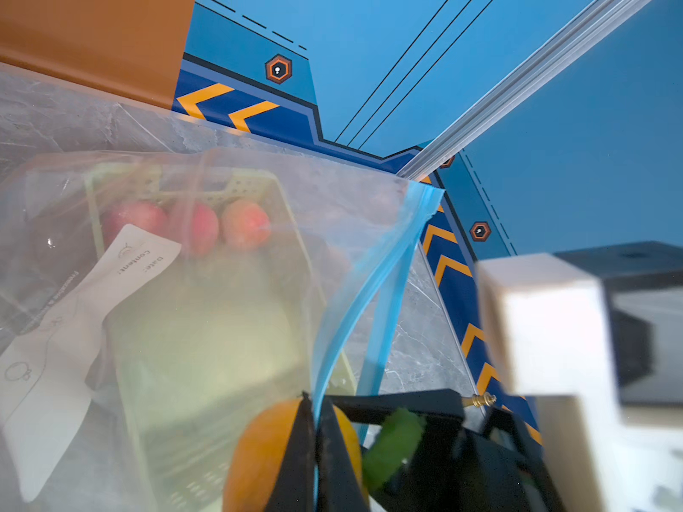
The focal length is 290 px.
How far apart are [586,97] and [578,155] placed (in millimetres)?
98

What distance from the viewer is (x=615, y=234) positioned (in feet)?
1.732

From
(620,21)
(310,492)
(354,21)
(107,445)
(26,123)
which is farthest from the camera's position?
(620,21)

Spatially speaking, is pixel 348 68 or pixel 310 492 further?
pixel 348 68

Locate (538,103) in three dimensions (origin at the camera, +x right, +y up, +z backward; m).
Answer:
(0.394, 0.289, -0.609)

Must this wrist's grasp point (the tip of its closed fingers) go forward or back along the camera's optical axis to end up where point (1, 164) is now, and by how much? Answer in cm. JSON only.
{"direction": "forward", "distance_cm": 17.0}

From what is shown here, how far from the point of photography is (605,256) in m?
0.077

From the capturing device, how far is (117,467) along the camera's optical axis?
9.40 inches

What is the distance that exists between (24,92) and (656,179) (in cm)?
88.8

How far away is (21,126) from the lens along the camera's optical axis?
0.289 meters

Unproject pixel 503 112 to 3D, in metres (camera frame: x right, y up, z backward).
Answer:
(0.348, 0.292, -0.648)

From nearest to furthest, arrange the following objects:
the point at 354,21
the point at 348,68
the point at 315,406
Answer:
1. the point at 315,406
2. the point at 354,21
3. the point at 348,68

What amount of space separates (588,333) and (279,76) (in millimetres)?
511

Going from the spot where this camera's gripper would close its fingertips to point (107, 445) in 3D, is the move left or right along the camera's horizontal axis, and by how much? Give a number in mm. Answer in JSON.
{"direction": "left", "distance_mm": 200}

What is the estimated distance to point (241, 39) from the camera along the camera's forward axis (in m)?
0.389

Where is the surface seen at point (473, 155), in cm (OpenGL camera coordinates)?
(30.8, 22.4, -70.5)

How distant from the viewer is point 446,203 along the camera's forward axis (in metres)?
0.755

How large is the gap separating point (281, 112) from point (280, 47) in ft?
0.365

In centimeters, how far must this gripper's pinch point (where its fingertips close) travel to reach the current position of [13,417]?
26.9

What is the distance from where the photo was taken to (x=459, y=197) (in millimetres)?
727

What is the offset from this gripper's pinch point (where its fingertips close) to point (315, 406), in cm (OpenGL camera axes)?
(0.0, 0.6, 0.8)

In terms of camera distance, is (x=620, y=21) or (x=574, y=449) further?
(x=620, y=21)

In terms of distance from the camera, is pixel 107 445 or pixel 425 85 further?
pixel 425 85

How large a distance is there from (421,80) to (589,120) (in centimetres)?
30.6

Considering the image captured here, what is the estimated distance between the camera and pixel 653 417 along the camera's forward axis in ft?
0.228

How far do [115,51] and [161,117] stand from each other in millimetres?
85

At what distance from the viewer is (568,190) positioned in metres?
0.575
